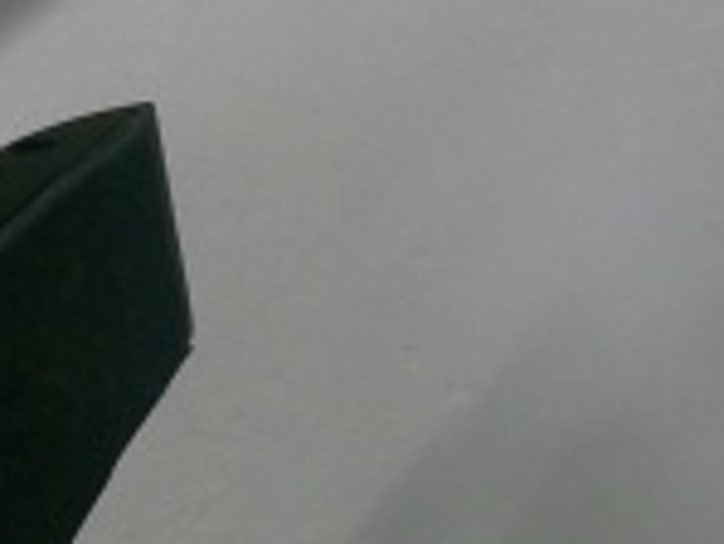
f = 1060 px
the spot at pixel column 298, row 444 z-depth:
14.8 cm
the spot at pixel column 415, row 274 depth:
15.7 cm
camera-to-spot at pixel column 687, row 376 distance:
14.1 cm
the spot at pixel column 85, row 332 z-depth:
8.9 cm
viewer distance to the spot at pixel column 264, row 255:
16.3 cm
